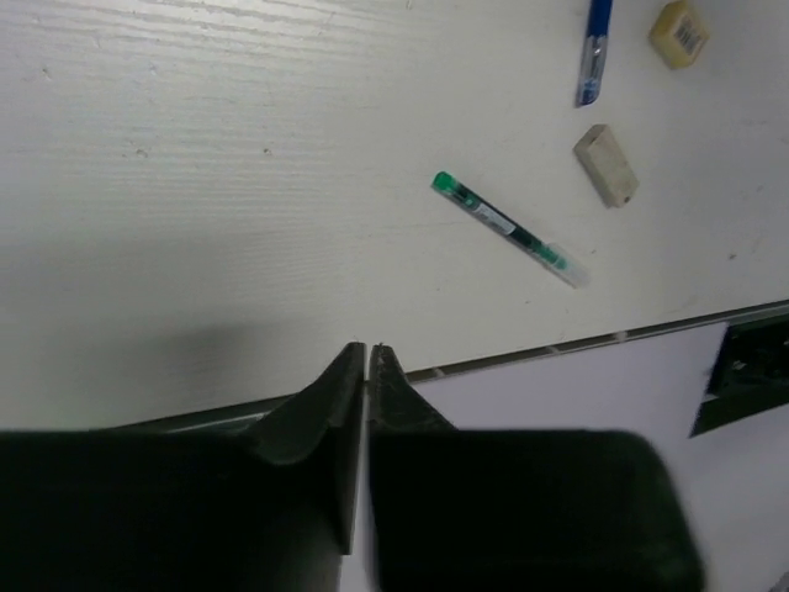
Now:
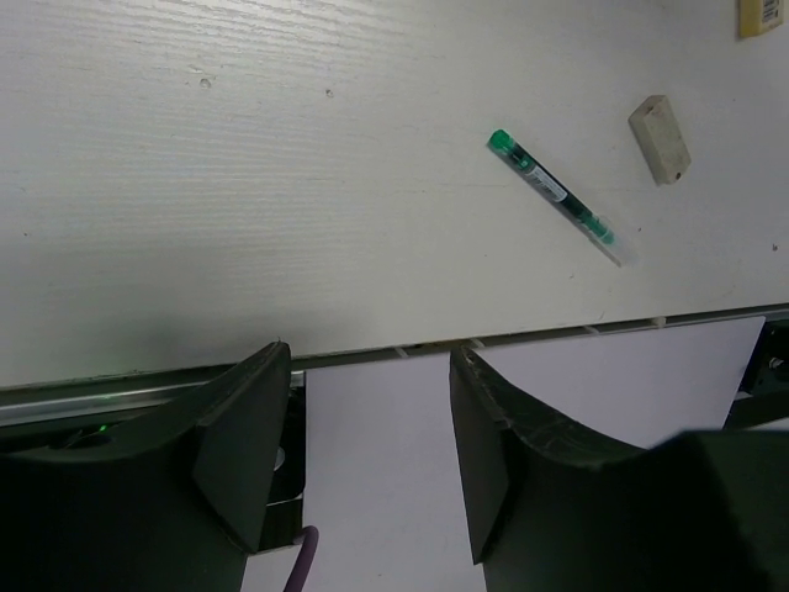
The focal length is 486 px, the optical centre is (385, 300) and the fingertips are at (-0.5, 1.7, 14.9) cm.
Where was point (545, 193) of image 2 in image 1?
[493, 227]
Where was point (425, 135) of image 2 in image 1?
[367, 181]
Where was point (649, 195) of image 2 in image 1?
[599, 219]
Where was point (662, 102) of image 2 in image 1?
[605, 132]
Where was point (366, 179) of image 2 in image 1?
[312, 228]
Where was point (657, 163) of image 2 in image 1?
[605, 189]
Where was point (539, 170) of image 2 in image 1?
[484, 207]
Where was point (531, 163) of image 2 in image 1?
[476, 201]
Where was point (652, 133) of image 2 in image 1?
[597, 162]
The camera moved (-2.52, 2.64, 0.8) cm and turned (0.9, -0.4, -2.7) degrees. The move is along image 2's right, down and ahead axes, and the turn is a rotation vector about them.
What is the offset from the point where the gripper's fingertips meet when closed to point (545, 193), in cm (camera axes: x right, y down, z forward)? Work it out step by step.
Same point in image 1: (493, 227)
Lens distortion: small
Without the rotation = (493, 227) rotated by (-0.9, 0.4, 2.7) degrees = (499, 240)
Disparity in y = 240 - 193 = 47 px
Pixels from centre = 240 - 300 = -60 px
Depth = (focal length * move down - pixels from centre * move ahead) / disparity = (486 * 2.64 - (-60) * 0.8) / 47 = (1283.04 - (-48)) / 47 = 1331.04 / 47 = 28.3 cm
Right of the camera = (x - centre x) * depth / focal length = (545 - 385) * 28.3 / 486 = 9.3 cm
Down from the camera = (y - centre y) * depth / focal length = (193 - 300) * 28.3 / 486 = -6.2 cm
From the fingertips = (right, down, depth) - fingertips = (9.3, -6.2, 28.3) - (-0.5, 1.7, 14.9) = (9.8, -7.9, 13.4) cm
Between the fingers? no
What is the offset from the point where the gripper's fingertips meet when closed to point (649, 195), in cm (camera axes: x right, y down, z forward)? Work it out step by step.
Same point in image 1: (599, 219)
Lens distortion: small
Without the rotation = (599, 219) rotated by (-0.9, 0.4, 2.7) degrees = (606, 237)
Disparity in x = 606 - 649 = -43 px
Pixels from centre = 606 - 385 = 221 px
Depth = (focal length * move right - pixels from centre * move ahead) / disparity = (486 * (-2.52) - 221 * 0.8) / (-43) = (-1224.72 - 176.8) / (-43) = -1401.52 / (-43) = 32.6 cm
Right of the camera ~ 17.9 cm
Down from the camera ~ -7.1 cm
From the fingertips = (right, down, depth) - fingertips = (17.9, -7.1, 32.6) - (-0.5, 1.7, 14.9) = (18.4, -8.8, 17.7) cm
Between the fingers? no
